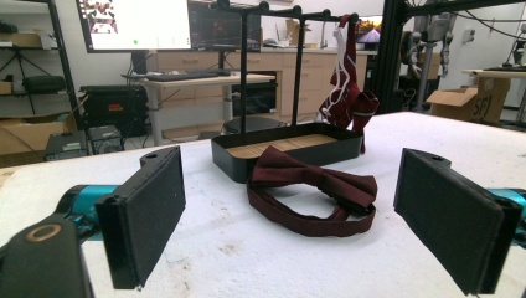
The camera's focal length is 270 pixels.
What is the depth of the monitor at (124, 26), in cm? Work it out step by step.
True size ≈ 58.7 cm
Edge pixels: (81, 26), (189, 26)
Size in pixels = 189 - 81 = 108 px
Distance from the camera = focal length * true size / size in pixels = 270 * 58.7 / 108 = 146.8 cm
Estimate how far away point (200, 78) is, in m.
1.556
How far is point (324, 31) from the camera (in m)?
2.980
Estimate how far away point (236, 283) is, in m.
0.168
